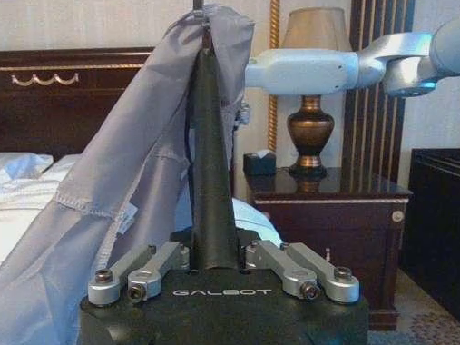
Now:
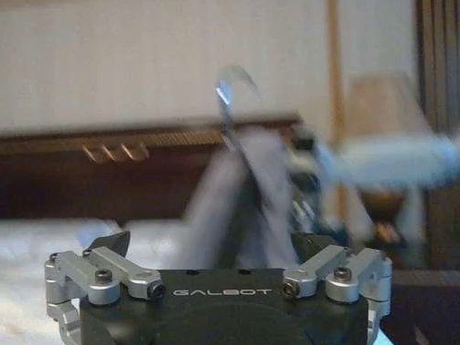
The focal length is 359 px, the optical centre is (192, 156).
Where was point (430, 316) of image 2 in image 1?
[339, 235]
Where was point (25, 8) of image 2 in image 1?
out of view
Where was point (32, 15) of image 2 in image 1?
out of view
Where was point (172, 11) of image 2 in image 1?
out of view
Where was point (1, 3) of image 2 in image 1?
out of view
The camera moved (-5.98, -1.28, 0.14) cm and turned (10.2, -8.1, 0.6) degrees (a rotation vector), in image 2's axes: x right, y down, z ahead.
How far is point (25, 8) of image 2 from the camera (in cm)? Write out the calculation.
In image 1: out of view, so can't triangulate
Depth by eye ≈ 225.7 cm
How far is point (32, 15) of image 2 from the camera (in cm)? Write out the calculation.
In image 1: out of view, so can't triangulate
Depth by eye ≈ 225.6 cm
